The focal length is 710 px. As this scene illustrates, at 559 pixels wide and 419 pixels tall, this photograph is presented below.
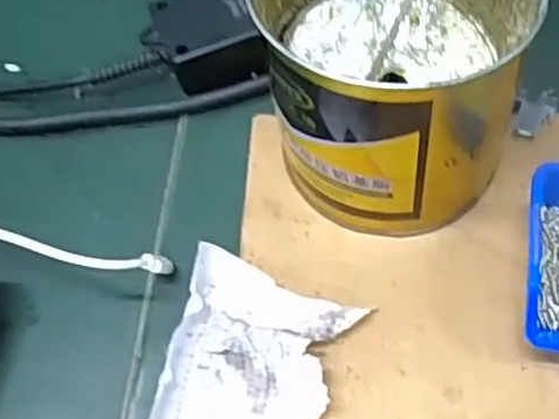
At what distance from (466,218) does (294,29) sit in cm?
13.0

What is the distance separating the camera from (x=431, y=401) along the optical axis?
0.324 m

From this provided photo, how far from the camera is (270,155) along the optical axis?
1.269 feet

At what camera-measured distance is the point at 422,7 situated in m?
0.354

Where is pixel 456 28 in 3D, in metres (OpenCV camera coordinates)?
(0.092, -0.094, 0.353)

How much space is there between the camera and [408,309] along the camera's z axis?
34.2 cm

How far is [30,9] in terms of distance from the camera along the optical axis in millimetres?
452

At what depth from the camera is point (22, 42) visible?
1.450 feet

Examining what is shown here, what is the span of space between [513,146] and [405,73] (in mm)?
77

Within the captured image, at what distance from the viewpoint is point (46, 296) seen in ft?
1.219

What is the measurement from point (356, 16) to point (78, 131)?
167 millimetres

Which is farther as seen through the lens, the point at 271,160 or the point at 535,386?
the point at 271,160

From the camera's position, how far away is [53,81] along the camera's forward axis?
42.7 centimetres

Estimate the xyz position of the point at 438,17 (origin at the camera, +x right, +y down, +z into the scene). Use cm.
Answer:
(8.2, -10.0, 35.5)

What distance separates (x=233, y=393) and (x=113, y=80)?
189 millimetres

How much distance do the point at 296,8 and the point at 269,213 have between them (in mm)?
105

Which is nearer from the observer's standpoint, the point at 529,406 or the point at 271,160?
the point at 529,406

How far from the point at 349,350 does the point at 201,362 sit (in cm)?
6.9

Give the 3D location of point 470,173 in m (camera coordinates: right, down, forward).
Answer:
(0.094, -0.018, 0.337)

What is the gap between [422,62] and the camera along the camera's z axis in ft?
1.157
